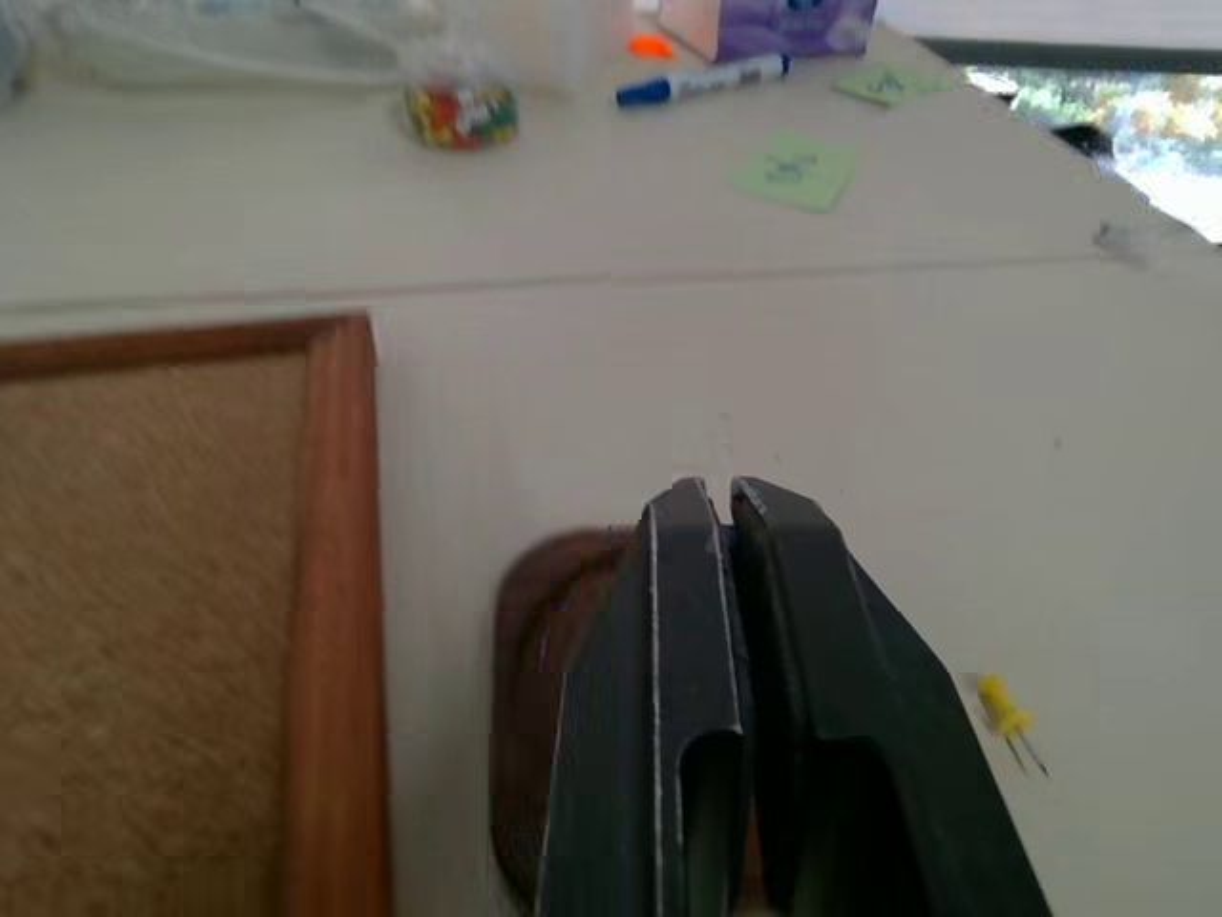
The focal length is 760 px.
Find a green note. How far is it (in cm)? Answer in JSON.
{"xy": [804, 172], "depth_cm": 39.9}
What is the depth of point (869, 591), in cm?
7.1
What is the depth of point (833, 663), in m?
0.06
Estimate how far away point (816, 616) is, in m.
0.07
